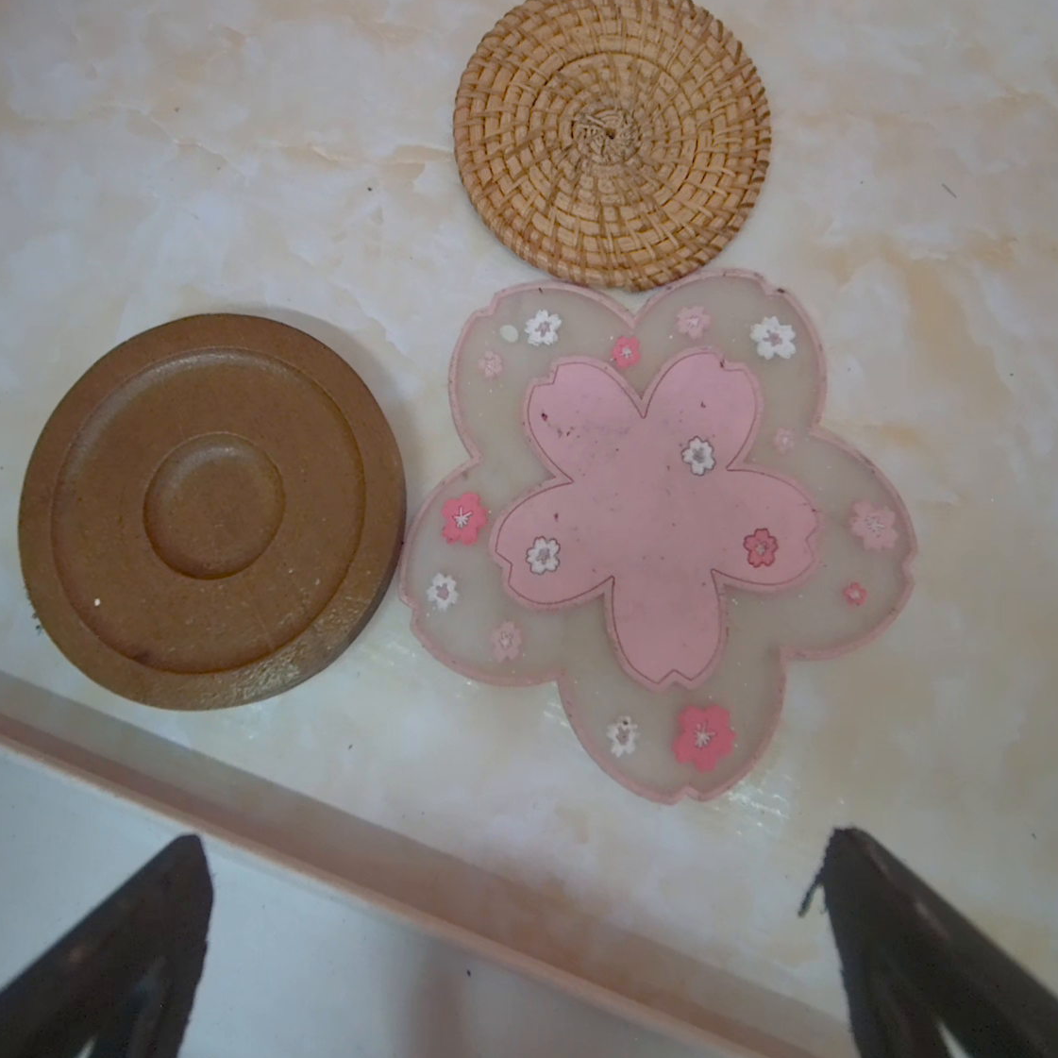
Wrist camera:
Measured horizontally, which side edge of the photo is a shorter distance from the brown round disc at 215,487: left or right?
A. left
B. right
A
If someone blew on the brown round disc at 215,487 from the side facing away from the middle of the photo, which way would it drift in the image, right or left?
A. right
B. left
A
